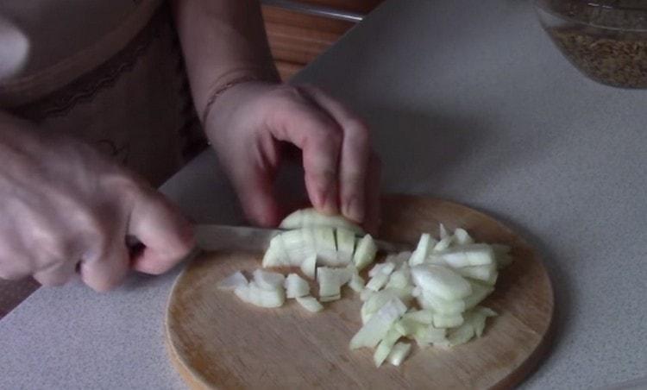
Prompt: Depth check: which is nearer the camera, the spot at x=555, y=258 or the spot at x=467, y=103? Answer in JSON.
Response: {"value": "spot at x=555, y=258"}

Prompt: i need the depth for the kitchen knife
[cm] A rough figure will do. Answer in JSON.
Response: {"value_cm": 107}

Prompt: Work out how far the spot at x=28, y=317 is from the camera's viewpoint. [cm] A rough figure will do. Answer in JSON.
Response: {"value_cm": 104}

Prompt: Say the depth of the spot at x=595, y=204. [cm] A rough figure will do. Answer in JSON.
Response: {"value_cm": 111}

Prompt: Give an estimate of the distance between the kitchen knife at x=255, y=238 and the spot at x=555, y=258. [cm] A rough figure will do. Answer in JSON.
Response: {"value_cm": 22}

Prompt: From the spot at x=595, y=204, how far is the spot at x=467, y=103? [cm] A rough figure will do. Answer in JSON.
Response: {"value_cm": 18}

